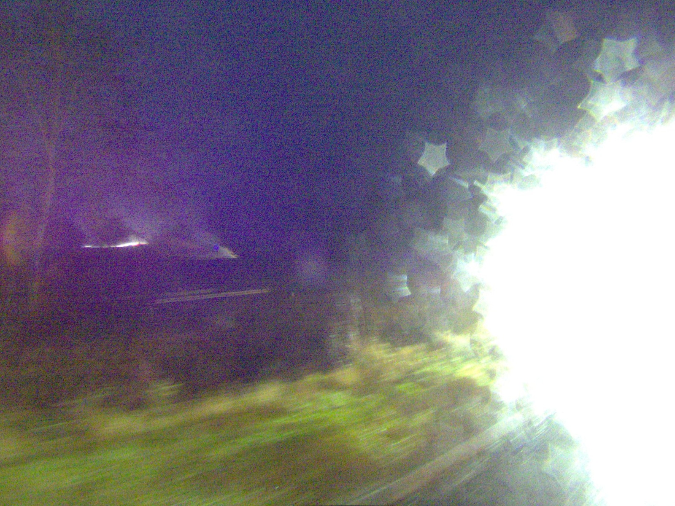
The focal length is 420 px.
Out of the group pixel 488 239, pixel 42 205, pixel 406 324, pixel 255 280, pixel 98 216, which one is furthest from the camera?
pixel 255 280

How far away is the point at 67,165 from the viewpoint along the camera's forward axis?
76.4 ft

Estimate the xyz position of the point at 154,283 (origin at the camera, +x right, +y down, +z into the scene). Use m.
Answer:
(-25.97, 4.10, 60.31)

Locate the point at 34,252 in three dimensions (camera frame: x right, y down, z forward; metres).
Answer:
(-14.26, 0.00, 20.21)

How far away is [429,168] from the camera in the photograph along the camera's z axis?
7.79ft

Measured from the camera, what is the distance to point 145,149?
77.8ft

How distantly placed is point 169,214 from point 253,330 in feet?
36.1

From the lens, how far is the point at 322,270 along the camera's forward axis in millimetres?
77427

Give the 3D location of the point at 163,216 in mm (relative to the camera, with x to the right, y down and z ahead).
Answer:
(-9815, -2013, 23972)

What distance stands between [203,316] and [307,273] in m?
32.1

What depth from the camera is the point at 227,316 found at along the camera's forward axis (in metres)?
34.3

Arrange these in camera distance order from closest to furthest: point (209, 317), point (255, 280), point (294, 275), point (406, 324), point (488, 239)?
point (406, 324)
point (209, 317)
point (488, 239)
point (255, 280)
point (294, 275)

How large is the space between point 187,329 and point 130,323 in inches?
149

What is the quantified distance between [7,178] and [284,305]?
19414 mm

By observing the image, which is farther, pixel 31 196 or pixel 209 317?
pixel 209 317

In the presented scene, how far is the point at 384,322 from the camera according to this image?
16651 mm

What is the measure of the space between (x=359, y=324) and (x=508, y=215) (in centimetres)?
2961

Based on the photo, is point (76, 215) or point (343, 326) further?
point (76, 215)

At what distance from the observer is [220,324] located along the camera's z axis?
36262mm

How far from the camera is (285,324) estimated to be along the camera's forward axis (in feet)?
82.6

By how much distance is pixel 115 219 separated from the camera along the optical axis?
2265 centimetres

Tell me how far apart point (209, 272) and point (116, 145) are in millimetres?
59997

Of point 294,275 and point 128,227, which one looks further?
point 294,275
